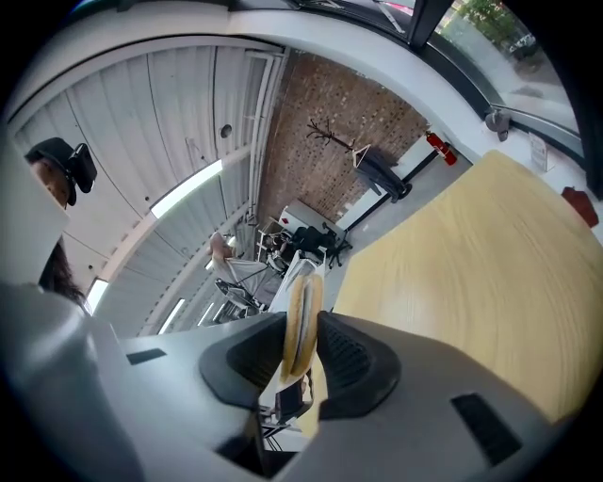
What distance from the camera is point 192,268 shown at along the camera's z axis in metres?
3.01

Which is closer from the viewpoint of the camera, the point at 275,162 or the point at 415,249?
the point at 415,249

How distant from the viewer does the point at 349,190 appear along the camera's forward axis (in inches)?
101.40

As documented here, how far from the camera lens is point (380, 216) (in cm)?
222.0

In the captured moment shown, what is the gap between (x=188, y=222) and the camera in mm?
2360

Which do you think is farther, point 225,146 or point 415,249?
point 225,146

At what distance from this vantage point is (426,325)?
16.6 cm

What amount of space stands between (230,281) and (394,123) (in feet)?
9.18

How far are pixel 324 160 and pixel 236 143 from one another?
67.11 inches

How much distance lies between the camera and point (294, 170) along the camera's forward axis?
2795 millimetres

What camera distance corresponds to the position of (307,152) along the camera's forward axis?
7.722 ft

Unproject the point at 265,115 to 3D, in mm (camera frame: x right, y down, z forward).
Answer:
(-627, -2119, 1865)

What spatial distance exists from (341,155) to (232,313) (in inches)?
256.42

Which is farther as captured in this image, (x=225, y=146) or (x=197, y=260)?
(x=197, y=260)

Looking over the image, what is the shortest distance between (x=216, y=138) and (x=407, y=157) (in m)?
2.93

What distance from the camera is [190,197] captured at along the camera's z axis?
6.795ft

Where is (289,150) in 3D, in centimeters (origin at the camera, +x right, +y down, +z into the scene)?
(-25.5, -178.6, 246.4)

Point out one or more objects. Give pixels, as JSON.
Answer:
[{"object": "pale tan flat footwear", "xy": [306, 321]}]
